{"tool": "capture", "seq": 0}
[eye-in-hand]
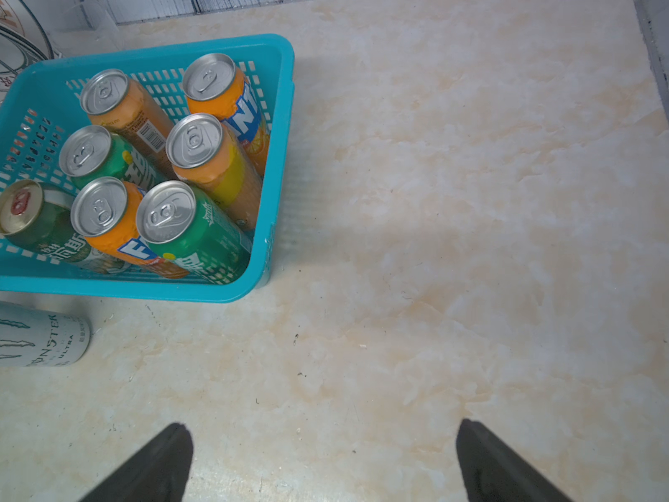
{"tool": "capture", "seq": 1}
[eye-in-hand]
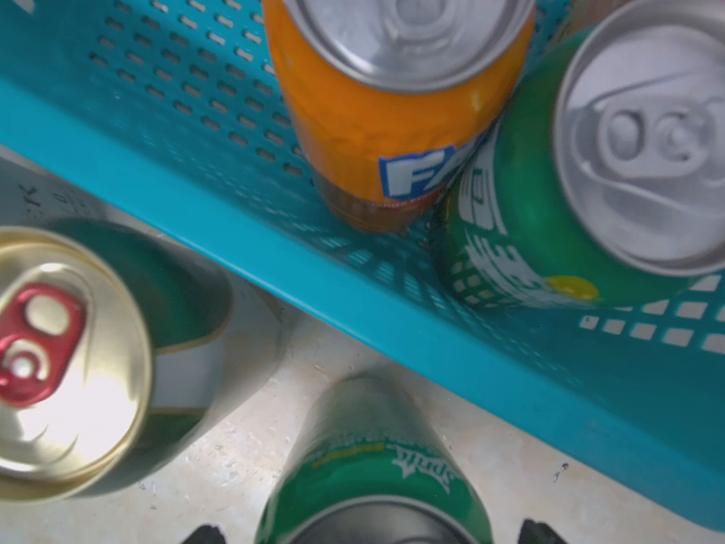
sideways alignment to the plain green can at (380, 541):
1 mm right
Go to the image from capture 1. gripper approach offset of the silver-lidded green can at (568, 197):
15 mm
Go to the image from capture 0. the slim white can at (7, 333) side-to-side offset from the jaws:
300 mm left
